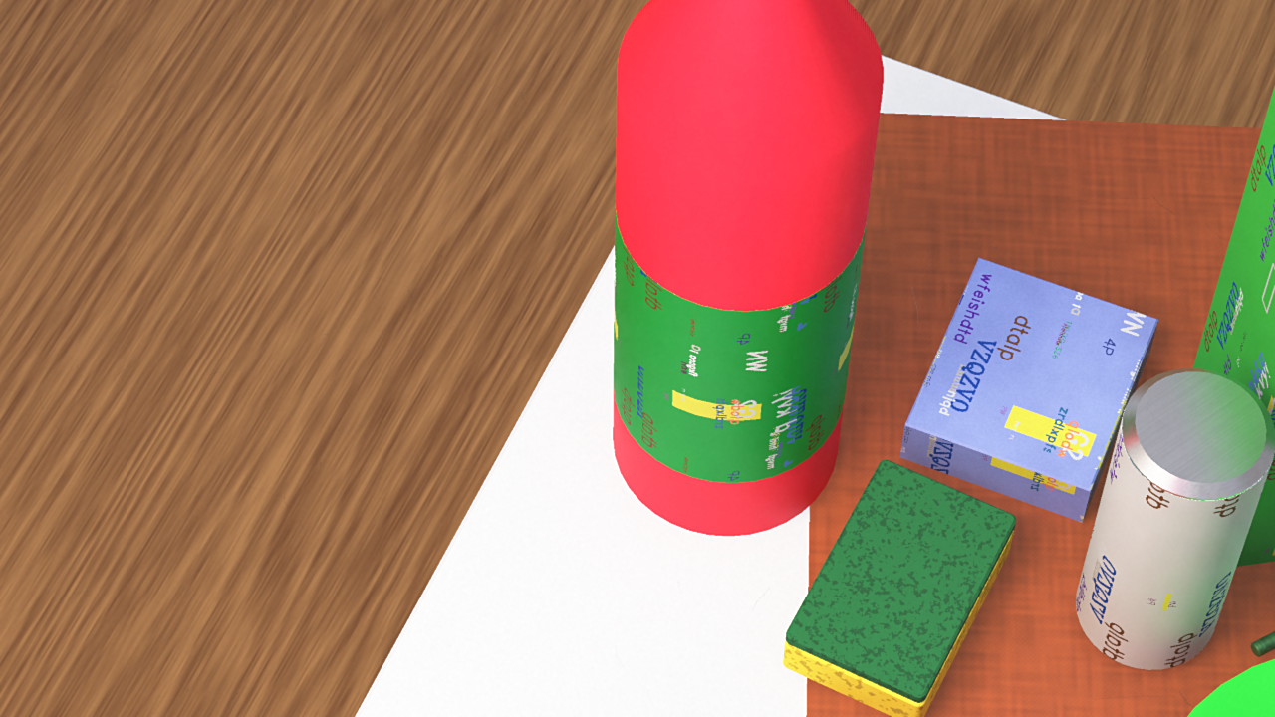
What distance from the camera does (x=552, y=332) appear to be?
87.39 inches

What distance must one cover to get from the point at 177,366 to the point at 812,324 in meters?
1.13

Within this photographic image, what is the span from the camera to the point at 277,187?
228.3 cm

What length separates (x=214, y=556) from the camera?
2121 mm

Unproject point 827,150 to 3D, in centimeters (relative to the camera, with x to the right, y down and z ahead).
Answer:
(6.1, -6.7, 104.8)

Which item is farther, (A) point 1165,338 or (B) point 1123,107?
(B) point 1123,107

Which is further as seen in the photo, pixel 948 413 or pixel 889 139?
pixel 889 139

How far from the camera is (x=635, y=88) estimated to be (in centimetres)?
105.6

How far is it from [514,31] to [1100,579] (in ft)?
4.11

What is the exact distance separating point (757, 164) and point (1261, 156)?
0.19 metres

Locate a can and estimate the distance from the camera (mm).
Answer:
[1173,517], 1114 mm

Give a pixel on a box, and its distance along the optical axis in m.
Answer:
(1029, 389), 1.248 m

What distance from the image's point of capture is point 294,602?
2103 millimetres

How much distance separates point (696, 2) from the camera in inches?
40.46

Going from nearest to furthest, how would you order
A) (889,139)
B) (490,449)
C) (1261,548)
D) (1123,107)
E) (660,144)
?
(660,144) → (1261,548) → (889,139) → (490,449) → (1123,107)

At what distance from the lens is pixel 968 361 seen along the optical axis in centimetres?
125.5

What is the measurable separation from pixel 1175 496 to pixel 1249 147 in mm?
285

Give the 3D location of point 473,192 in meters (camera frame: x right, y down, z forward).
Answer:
(-0.115, -0.117, 2.283)

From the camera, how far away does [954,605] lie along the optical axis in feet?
3.92
